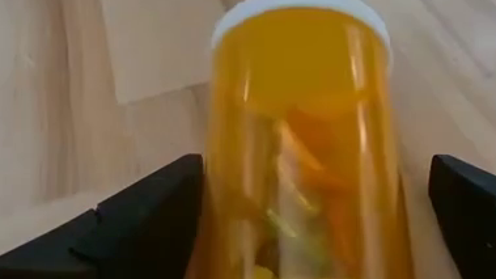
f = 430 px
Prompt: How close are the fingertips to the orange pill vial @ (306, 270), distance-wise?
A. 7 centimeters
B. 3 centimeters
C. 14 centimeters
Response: B

